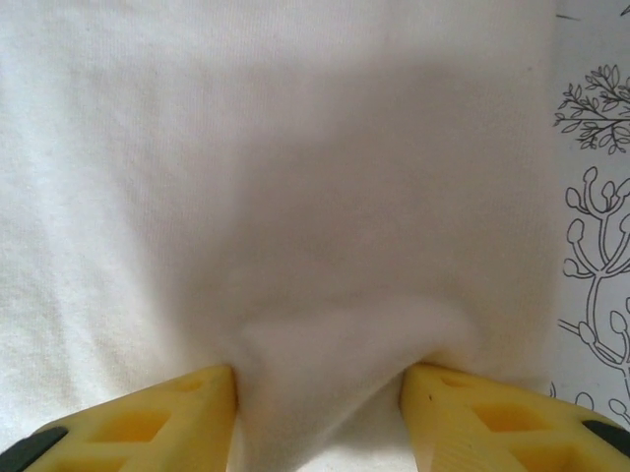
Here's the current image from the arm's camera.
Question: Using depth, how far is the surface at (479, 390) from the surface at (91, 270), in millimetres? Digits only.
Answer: 92

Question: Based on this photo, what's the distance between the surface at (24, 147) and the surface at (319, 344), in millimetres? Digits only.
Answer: 85

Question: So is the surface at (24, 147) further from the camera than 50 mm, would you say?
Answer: Yes.

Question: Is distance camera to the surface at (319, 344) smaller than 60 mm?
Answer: No.

